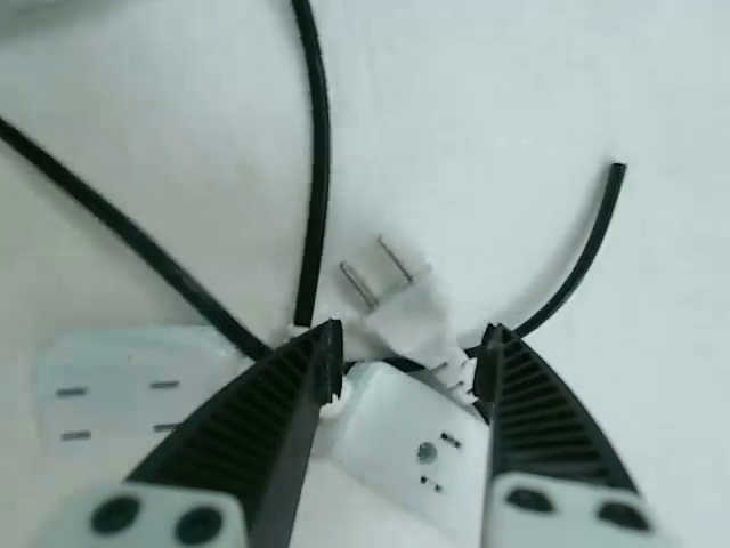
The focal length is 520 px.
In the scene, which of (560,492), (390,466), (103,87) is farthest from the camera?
(390,466)

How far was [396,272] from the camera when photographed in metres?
0.149

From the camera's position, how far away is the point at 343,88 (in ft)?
0.447

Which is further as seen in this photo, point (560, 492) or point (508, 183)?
point (508, 183)

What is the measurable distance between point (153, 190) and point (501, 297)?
10.2 cm

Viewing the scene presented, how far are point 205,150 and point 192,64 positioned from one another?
2.1cm

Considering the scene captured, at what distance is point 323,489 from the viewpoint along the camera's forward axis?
0.164 meters

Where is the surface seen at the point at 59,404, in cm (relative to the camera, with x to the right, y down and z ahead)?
(-8.8, 4.1, 15.4)

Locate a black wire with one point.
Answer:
[585, 264]

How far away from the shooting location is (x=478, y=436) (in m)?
0.159

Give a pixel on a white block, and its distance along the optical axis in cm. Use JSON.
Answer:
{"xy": [404, 445], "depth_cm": 15.8}

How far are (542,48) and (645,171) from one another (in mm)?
44

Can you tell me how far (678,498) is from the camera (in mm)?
167

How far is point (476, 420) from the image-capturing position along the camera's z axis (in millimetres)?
158

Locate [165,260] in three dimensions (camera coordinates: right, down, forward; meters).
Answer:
(-0.053, -0.002, 0.145)

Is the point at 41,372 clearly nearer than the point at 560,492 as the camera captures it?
No

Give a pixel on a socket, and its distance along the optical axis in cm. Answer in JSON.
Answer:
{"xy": [107, 393], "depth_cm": 15.3}

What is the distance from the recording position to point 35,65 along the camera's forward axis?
13.2 centimetres

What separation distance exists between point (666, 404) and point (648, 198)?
0.209ft

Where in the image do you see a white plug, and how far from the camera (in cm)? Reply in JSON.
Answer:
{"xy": [414, 314], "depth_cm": 15.1}

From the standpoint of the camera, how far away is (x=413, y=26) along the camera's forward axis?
13.3 cm
